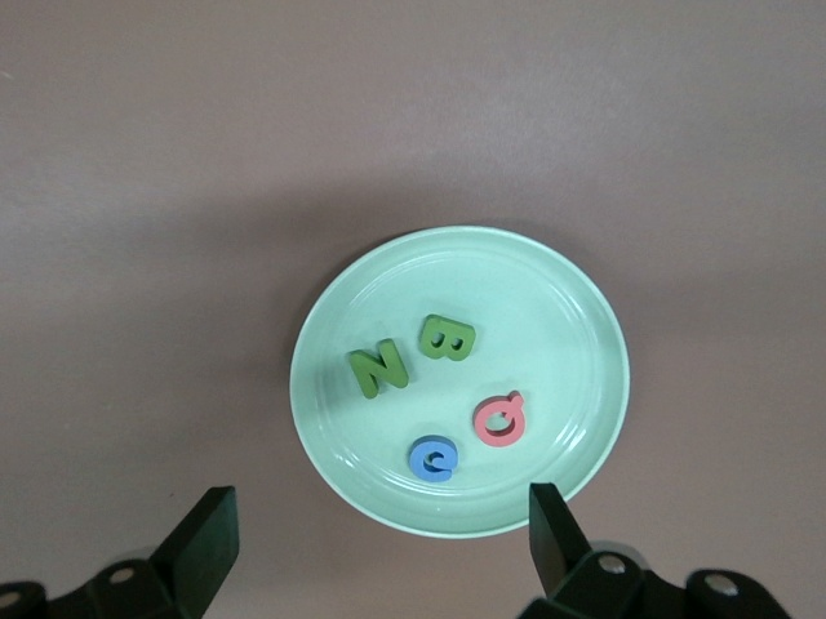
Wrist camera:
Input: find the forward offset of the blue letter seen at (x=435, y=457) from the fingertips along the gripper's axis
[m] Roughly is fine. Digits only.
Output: 0.15
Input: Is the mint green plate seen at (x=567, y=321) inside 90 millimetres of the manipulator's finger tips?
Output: No.
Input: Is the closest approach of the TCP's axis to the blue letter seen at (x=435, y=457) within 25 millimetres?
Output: No.
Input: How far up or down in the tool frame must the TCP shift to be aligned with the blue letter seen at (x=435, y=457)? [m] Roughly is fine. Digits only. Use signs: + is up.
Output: -0.05
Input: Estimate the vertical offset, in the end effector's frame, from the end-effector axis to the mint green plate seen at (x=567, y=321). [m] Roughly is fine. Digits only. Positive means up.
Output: 0.04
